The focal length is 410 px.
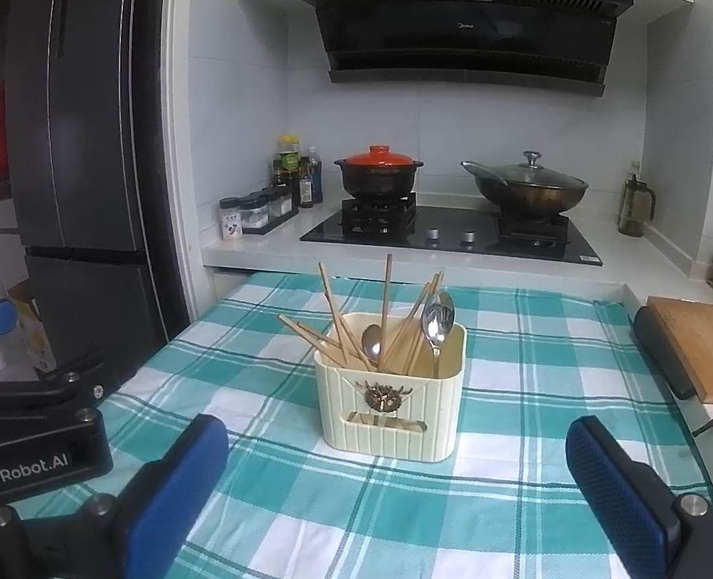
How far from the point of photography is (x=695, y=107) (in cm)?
69.2

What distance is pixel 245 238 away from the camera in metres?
1.083

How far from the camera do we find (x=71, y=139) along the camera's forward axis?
96.8 cm

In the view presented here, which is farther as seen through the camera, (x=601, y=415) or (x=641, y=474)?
(x=601, y=415)

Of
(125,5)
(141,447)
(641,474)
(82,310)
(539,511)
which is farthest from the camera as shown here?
(82,310)

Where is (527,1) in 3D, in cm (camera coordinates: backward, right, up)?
(-83.3, 43.8, 78.4)

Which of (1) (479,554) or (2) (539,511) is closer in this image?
(1) (479,554)

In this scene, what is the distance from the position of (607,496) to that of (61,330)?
5.873ft

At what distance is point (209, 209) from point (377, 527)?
35.62 inches

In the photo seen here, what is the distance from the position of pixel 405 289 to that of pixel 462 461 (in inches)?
18.89

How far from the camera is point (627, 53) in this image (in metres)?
0.966

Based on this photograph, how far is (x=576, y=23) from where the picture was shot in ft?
2.766

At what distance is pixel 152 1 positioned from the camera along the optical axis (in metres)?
0.715

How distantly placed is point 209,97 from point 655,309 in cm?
112.7

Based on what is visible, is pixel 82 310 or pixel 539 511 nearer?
pixel 539 511

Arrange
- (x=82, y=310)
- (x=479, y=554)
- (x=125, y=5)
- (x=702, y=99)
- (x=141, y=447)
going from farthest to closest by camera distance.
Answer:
(x=82, y=310) → (x=125, y=5) → (x=702, y=99) → (x=141, y=447) → (x=479, y=554)

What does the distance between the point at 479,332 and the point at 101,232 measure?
1071mm

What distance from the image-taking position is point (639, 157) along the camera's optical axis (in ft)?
3.566

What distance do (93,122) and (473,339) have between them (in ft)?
3.699

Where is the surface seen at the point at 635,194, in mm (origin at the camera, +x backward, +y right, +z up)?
(-1033, 853, 300)

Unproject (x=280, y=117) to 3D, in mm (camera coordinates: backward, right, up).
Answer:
(-1335, -276, 600)

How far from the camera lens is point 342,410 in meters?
0.442

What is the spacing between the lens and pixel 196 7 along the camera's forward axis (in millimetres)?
795
